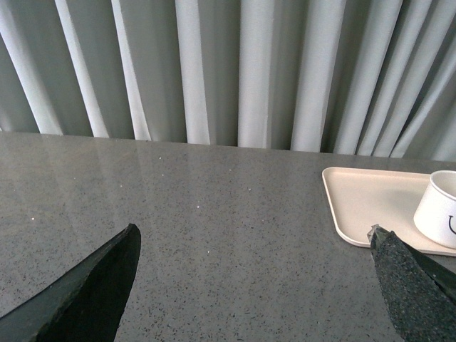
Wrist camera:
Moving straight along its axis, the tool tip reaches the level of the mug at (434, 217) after 24 centimeters.
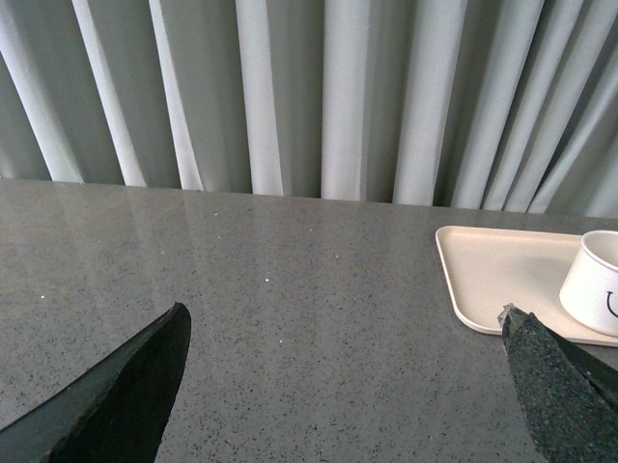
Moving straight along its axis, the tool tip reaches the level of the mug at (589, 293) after 24 centimeters.
